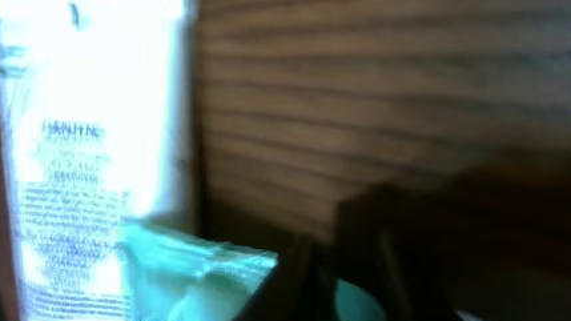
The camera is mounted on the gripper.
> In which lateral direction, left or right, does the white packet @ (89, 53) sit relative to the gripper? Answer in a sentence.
The side of the gripper that the white packet @ (89, 53) is on is the left.
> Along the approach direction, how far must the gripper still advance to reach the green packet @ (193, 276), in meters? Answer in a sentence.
The green packet @ (193, 276) lies ahead of the gripper tips, along the gripper axis, by 0.006 meters.
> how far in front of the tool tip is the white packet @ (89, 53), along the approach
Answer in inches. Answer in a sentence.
Counting only the direction the gripper points, the white packet @ (89, 53) is ahead of the jaw tips by 1.8 inches.
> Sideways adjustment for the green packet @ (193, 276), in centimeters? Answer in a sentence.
The sideways correction needed to align the end effector with the green packet @ (193, 276) is 3.8 centimeters to the left.
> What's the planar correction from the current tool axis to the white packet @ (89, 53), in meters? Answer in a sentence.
Aligning the claw with the white packet @ (89, 53) in the tool frame takes 0.075 meters to the left and 0.032 meters up.
